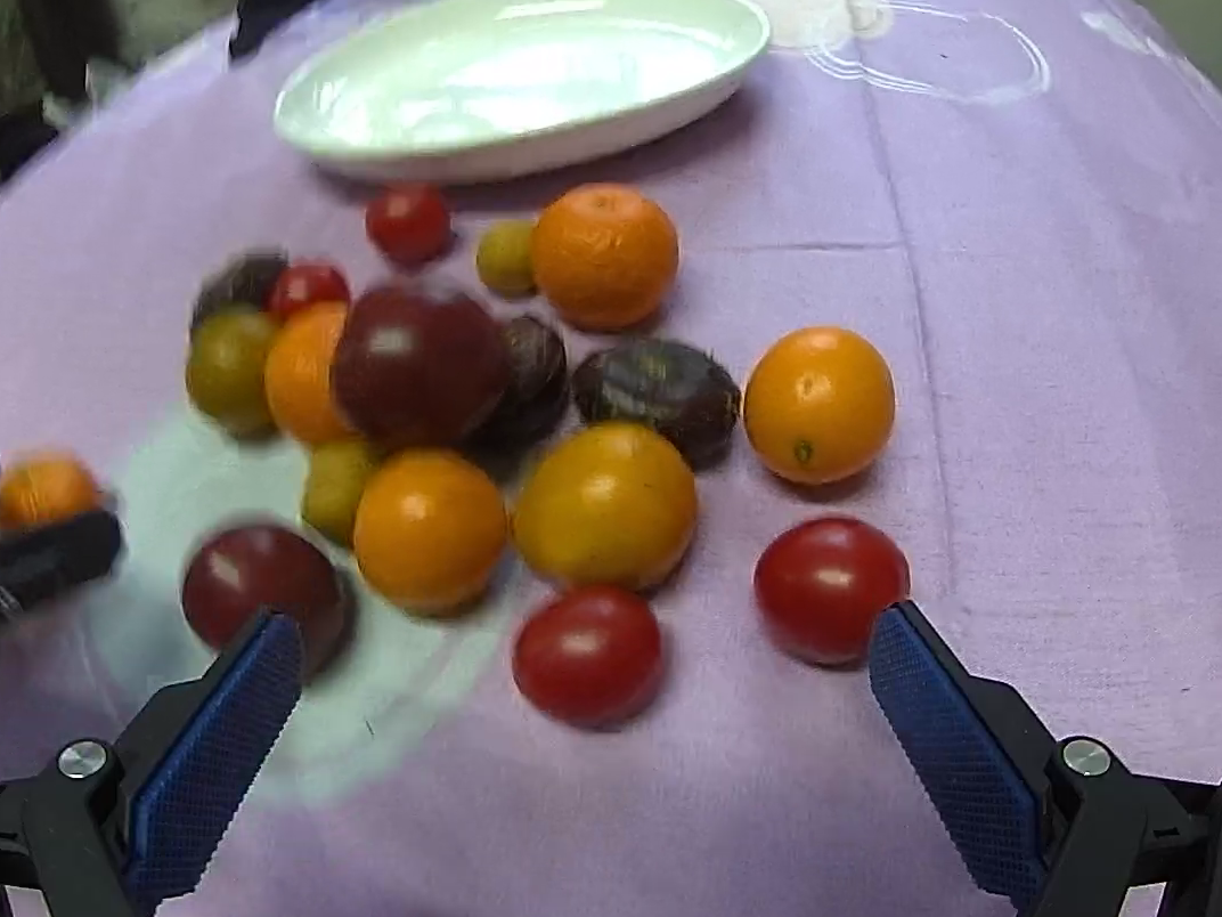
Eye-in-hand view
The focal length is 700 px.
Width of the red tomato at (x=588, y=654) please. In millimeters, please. ~30 millimeters
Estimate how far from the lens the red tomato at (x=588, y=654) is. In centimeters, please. ~12.7 centimeters
